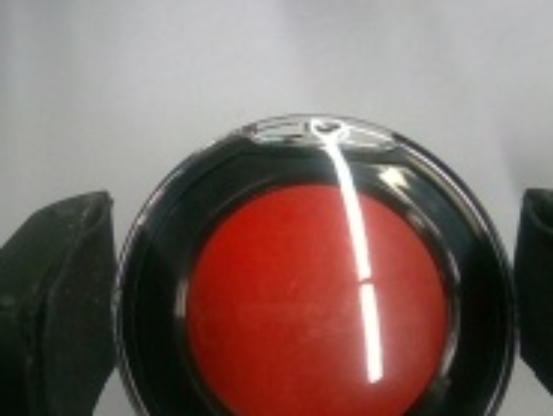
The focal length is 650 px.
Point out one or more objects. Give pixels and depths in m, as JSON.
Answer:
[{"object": "round red compact", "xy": [315, 315], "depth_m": 0.085}]

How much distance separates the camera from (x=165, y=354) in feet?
0.283

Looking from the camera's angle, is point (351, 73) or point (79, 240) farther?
point (351, 73)

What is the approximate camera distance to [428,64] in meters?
0.191

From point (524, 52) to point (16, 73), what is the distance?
146 millimetres

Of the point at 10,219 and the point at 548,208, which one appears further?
the point at 10,219

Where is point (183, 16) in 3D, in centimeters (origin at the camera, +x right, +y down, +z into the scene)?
(-2.7, -5.6, 19.4)

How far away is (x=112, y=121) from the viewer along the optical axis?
17.7 centimetres

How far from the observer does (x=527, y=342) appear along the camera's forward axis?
3.72 inches

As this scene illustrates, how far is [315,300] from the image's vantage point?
86 mm

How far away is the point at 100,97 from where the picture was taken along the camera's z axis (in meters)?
0.181

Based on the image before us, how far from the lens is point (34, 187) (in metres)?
0.168

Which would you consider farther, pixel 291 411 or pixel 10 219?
pixel 10 219

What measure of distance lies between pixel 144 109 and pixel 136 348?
0.105 meters

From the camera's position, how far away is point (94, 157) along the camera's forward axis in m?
0.173

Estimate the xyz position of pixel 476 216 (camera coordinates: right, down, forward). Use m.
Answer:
(0.028, 0.001, 0.090)

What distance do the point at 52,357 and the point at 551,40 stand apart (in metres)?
0.178
